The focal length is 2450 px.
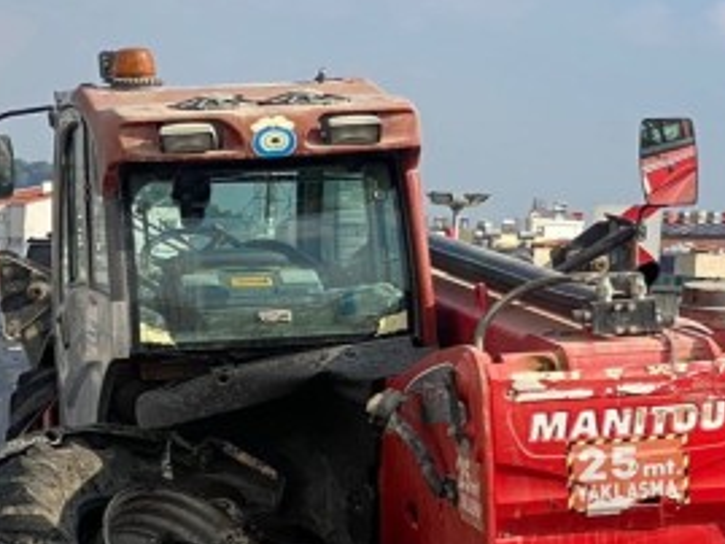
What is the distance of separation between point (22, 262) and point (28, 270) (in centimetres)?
6

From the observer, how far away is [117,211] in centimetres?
855

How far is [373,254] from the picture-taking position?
28.6 feet

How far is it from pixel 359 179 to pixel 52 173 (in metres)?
1.53

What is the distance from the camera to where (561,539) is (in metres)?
6.80

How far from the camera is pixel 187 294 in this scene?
28.3 feet

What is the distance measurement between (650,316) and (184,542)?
1.70 meters

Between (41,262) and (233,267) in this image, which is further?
(41,262)

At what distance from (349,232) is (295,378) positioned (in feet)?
2.46

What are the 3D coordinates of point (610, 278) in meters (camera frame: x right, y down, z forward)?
(0.73, 0.02, 7.36)

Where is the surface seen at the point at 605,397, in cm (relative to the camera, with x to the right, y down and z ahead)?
(66, 34, 678)

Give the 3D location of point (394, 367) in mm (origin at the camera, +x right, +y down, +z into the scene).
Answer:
(107, 319, 8214)

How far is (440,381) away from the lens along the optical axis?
701 cm

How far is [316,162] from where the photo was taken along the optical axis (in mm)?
8633

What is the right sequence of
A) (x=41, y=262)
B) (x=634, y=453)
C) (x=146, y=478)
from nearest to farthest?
(x=634, y=453), (x=146, y=478), (x=41, y=262)

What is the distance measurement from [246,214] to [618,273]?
63.2 inches

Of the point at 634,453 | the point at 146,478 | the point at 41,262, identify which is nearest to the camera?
the point at 634,453

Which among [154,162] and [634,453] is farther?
[154,162]

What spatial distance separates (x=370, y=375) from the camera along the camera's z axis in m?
8.12

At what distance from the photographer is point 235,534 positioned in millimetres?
7884

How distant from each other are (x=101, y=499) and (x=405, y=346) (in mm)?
1224

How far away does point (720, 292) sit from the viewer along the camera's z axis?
7886 mm
